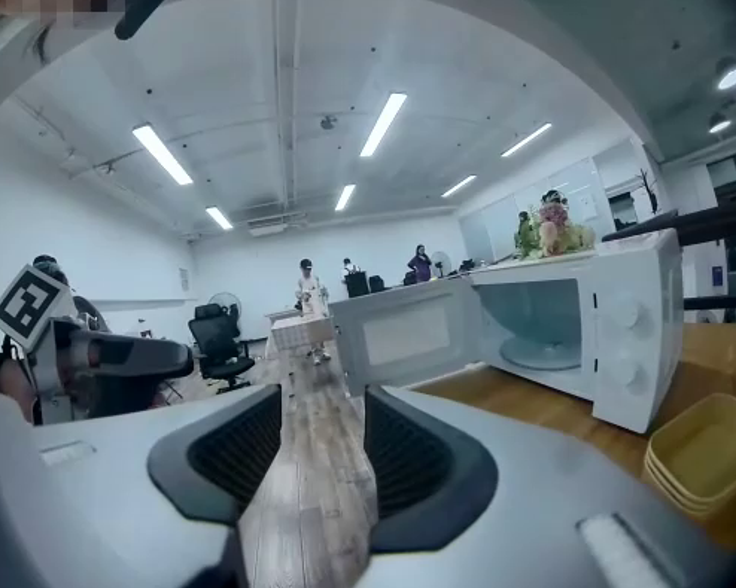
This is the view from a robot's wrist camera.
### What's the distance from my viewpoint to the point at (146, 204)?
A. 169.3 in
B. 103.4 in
B

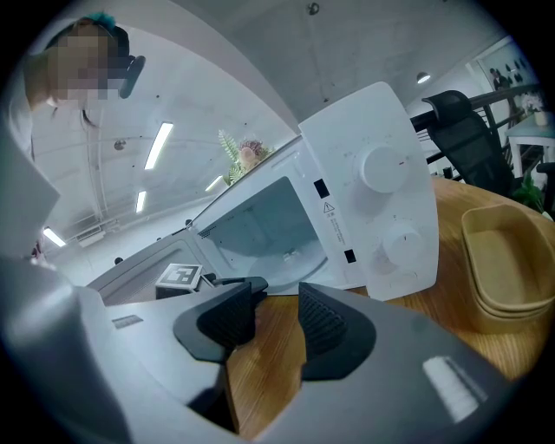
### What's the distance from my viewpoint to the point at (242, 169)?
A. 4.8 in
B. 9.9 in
B

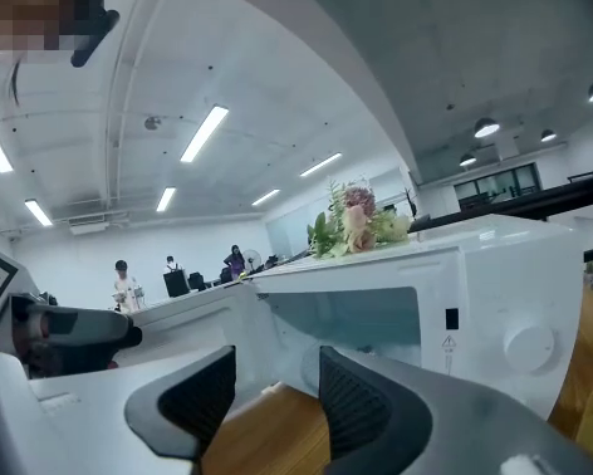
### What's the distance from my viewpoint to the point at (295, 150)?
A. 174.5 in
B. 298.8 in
A

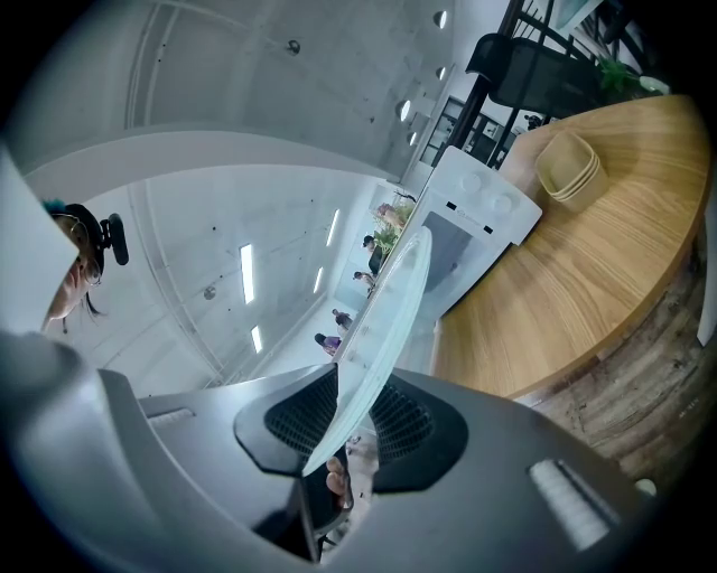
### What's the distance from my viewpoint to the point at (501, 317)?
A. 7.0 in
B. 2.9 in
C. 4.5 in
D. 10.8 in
D

